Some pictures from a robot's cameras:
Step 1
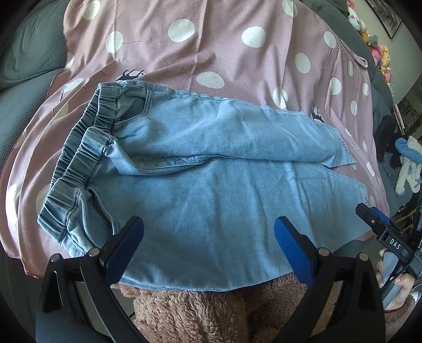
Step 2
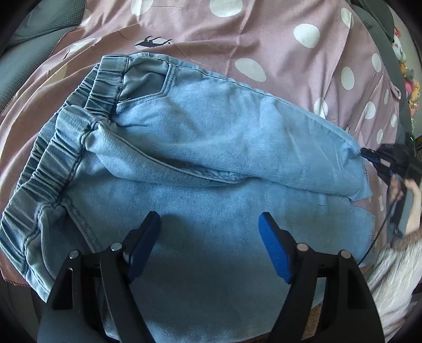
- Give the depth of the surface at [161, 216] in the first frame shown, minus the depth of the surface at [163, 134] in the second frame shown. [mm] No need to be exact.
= 33
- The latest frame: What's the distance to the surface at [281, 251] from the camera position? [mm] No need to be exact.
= 72
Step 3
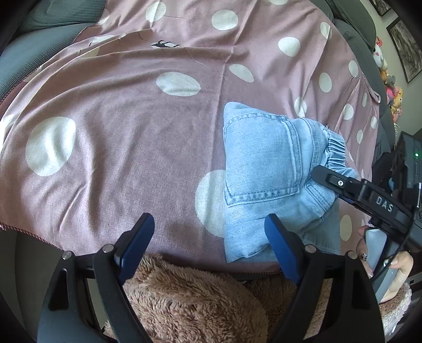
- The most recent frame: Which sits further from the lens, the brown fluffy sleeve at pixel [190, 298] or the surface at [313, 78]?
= surface at [313, 78]
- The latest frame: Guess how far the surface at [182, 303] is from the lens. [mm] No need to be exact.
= 84
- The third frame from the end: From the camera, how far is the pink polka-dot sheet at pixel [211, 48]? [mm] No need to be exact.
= 335
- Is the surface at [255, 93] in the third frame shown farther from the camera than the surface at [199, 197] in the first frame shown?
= yep
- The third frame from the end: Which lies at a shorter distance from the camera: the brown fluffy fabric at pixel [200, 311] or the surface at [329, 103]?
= brown fluffy fabric at pixel [200, 311]
